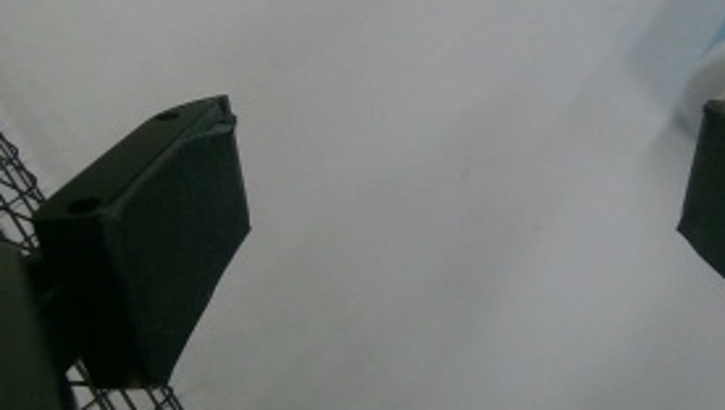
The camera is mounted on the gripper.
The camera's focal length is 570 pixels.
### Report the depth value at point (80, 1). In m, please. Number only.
0.210

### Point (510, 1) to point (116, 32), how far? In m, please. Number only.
0.140

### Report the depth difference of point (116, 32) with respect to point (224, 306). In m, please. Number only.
0.033

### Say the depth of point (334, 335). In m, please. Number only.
0.168

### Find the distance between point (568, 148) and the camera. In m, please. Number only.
0.185

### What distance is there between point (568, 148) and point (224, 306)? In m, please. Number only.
0.120

